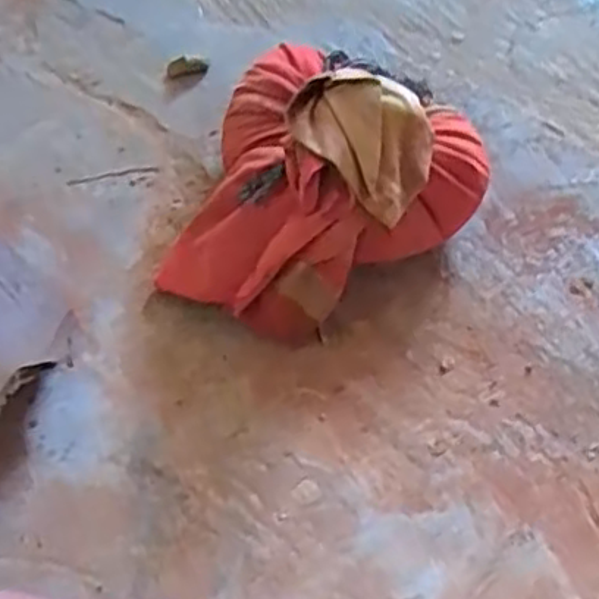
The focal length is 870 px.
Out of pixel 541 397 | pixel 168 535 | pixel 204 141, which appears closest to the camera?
pixel 168 535

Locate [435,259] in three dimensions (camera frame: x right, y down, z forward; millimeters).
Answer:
(93, -28, 590)

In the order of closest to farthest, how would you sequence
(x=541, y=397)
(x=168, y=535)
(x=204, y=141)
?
(x=168, y=535), (x=541, y=397), (x=204, y=141)

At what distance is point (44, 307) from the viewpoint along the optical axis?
20.93 inches

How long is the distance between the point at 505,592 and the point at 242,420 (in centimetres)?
18.0

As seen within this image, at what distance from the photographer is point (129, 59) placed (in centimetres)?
67.3

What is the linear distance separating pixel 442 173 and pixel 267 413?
0.187 meters

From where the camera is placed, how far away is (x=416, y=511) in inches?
19.84

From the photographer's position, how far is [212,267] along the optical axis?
1.803 ft

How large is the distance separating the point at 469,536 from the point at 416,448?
61 mm

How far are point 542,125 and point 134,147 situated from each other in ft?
1.001

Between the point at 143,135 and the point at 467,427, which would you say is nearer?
the point at 467,427

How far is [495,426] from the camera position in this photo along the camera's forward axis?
53.5 centimetres

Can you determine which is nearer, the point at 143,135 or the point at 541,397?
the point at 541,397

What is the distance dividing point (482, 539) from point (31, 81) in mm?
474

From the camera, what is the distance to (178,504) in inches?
19.66

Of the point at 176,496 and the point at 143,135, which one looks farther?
the point at 143,135

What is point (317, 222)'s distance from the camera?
19.82 inches

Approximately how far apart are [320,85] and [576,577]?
31.7 cm

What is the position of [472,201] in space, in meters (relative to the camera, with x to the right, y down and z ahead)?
(0.114, -0.064, 0.571)

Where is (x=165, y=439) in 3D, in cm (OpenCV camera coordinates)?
(-8.1, 8.5, 52.4)

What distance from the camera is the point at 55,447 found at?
514mm

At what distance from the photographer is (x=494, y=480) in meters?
0.515
